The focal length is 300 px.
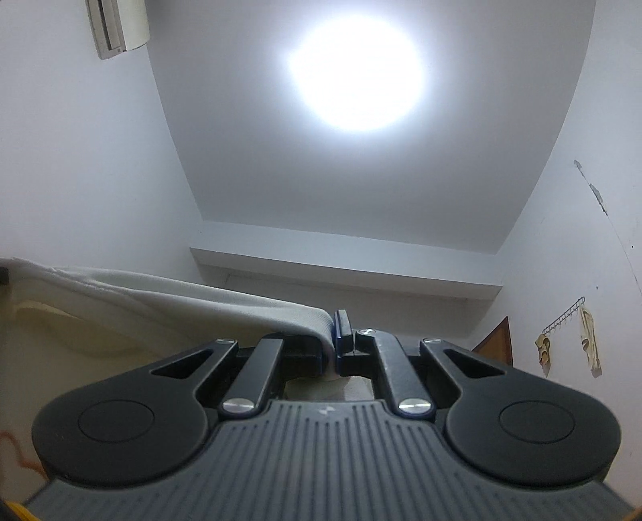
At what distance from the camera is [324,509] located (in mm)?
34

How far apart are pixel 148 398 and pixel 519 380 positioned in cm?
9.1

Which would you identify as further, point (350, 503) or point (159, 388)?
point (159, 388)

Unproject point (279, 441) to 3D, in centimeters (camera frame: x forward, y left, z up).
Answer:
(4.9, 0.9, -3.4)

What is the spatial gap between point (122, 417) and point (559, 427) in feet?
0.306

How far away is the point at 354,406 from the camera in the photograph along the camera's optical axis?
0.198 ft

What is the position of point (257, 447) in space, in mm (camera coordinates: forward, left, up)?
(47, 13, -35)

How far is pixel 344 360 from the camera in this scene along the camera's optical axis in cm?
9.7

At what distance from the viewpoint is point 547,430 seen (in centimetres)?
4.2

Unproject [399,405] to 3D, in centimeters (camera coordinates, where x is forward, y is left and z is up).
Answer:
(5.9, -1.6, -3.1)

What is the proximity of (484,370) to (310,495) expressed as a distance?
60mm

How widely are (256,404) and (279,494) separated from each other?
0.024 metres

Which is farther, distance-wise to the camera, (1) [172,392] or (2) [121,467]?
(1) [172,392]

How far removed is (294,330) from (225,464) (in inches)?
2.51

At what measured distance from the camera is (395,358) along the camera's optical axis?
0.268 feet

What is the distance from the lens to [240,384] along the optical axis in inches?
2.65

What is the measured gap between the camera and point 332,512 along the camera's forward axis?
1.33 inches

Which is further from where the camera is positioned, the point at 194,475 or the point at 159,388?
the point at 159,388

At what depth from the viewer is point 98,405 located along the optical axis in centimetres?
4.7

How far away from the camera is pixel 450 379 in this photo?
6.8cm

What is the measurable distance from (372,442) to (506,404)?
32 millimetres
